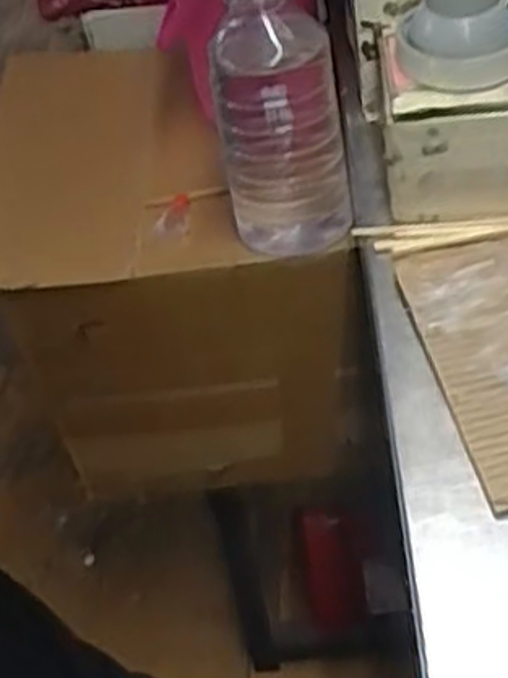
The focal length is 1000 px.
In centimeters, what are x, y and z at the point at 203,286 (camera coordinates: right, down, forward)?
(-3.9, -4.1, 77.5)

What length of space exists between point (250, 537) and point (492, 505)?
87.5 centimetres

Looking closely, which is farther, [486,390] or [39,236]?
[39,236]

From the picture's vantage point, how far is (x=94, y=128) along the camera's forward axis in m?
0.947

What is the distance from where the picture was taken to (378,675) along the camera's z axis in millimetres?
1290

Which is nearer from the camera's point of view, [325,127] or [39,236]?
[325,127]

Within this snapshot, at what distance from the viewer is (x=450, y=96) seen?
1.938 feet

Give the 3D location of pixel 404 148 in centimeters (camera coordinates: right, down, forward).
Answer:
(9.3, -11.7, 60.4)

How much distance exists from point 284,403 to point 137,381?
0.430 feet

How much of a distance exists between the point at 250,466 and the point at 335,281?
26.0 cm

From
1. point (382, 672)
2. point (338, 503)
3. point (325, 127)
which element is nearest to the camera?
point (325, 127)

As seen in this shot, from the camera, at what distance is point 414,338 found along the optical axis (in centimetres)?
58.1

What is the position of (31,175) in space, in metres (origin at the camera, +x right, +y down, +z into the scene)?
(-0.199, -0.146, 0.896)

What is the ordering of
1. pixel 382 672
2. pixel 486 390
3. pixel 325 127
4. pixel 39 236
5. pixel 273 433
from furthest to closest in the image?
pixel 382 672, pixel 273 433, pixel 39 236, pixel 325 127, pixel 486 390

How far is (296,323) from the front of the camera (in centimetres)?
81.8

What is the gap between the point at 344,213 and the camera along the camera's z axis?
78.0cm

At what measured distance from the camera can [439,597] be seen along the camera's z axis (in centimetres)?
47.3

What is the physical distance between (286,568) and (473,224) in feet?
2.533

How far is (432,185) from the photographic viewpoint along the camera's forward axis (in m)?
0.624

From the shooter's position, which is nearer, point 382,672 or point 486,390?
point 486,390

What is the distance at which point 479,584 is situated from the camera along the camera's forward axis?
471 mm

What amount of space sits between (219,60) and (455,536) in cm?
37.3

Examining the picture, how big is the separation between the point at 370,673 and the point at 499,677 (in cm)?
88.9
